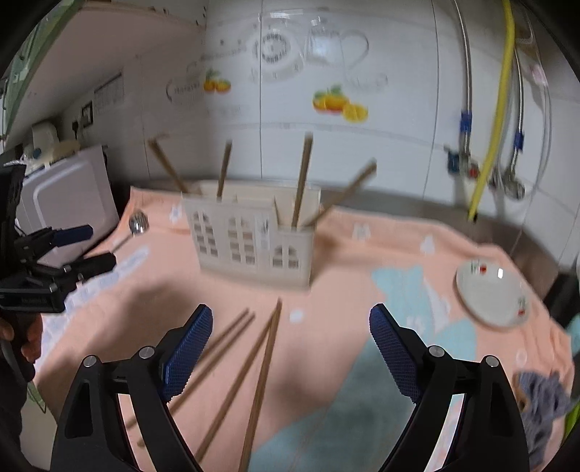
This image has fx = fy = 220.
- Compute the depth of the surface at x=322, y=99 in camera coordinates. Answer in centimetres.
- Around 32.8 centimetres
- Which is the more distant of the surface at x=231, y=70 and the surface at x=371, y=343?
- The surface at x=231, y=70
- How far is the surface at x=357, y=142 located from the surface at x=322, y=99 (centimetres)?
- Around 10.1 centimetres
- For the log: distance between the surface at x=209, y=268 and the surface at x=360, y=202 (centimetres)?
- Around 29.0 centimetres
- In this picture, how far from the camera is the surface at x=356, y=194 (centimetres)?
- Around 38.9 centimetres
